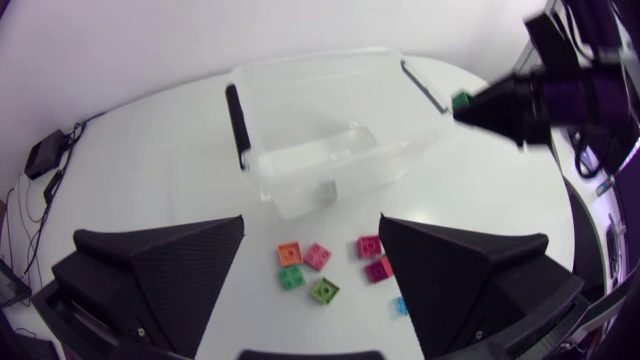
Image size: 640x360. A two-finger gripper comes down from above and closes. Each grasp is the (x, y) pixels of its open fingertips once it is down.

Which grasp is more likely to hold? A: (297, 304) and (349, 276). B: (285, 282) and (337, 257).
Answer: A

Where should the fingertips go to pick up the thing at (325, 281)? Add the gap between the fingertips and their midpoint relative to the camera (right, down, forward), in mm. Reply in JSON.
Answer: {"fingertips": [[314, 313], [333, 268]], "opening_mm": 76, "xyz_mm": [20, 186, 293]}

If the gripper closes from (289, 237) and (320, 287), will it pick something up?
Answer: No

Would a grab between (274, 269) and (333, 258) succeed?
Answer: Yes

